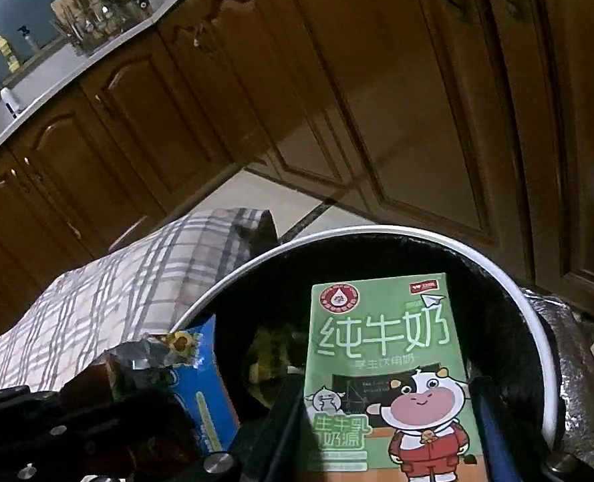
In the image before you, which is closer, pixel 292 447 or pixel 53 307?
pixel 292 447

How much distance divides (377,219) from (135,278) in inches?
29.97

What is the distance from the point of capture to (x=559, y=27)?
0.33 metres

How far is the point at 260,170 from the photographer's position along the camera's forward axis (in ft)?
4.95

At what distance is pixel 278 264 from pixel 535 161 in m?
0.42

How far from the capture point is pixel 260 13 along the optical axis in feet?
2.54

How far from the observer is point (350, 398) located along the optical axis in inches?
4.05

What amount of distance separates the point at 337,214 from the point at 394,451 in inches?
41.93

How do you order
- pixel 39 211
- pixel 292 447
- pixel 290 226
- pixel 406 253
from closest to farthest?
pixel 292 447 < pixel 406 253 < pixel 290 226 < pixel 39 211

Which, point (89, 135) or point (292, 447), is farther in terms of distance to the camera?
point (89, 135)

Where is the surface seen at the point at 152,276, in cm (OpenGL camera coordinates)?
(-12.4, -2.7, -33.4)

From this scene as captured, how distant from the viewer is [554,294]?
614mm

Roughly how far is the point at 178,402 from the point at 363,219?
948 millimetres

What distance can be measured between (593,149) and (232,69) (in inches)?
37.72

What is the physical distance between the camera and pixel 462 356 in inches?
4.20

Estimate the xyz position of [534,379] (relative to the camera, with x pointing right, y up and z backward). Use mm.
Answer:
(88, -52, -129)

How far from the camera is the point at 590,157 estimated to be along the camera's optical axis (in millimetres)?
399

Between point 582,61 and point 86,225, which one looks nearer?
point 582,61

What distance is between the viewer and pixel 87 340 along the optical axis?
1.117 ft

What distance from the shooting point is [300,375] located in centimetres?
11.3

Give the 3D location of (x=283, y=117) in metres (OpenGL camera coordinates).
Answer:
(-0.043, 0.321, -1.047)

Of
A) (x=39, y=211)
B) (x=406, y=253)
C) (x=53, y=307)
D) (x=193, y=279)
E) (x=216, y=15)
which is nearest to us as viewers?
(x=406, y=253)

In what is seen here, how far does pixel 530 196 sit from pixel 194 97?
1.35 metres
